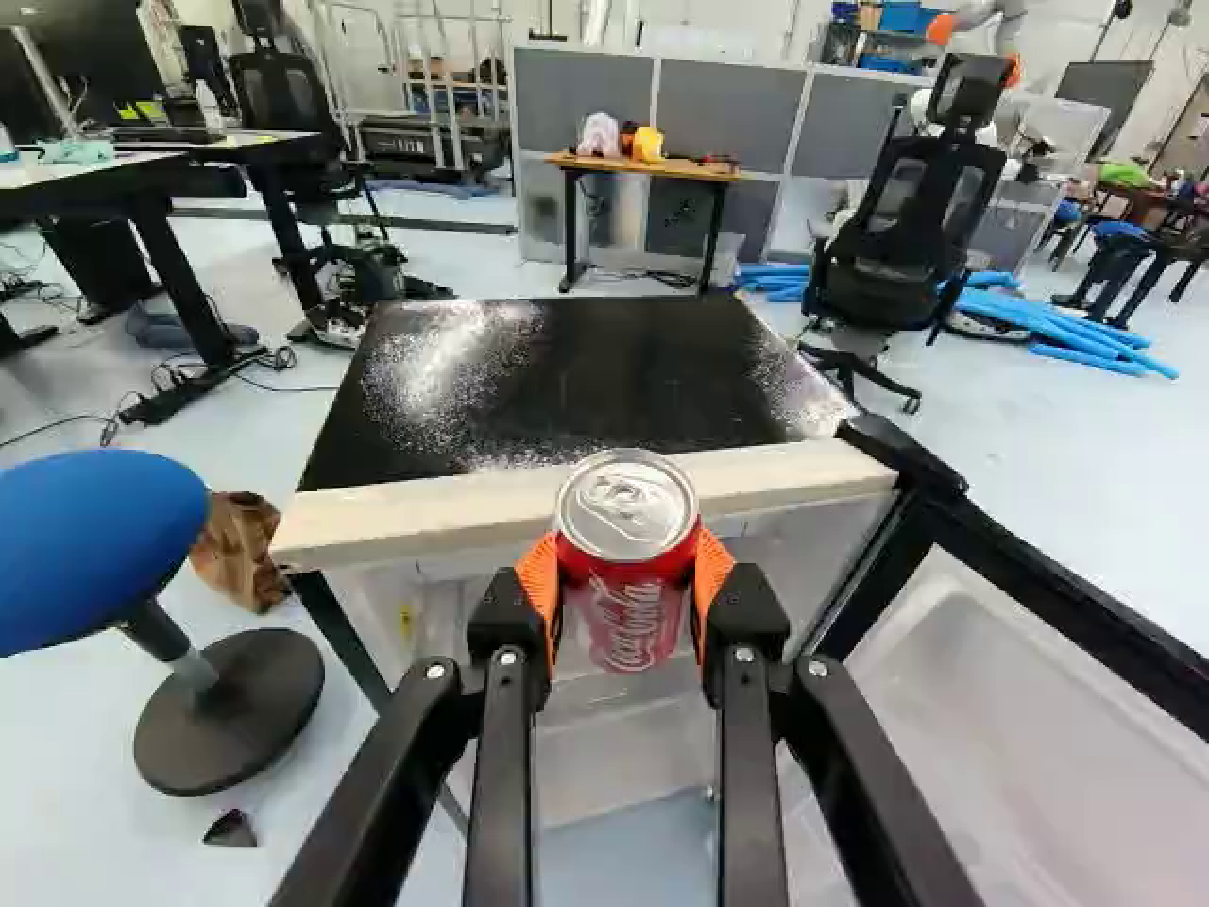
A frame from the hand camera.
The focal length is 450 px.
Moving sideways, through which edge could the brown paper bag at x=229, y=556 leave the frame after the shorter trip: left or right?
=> left
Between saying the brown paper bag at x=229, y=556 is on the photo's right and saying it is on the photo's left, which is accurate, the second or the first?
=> the second
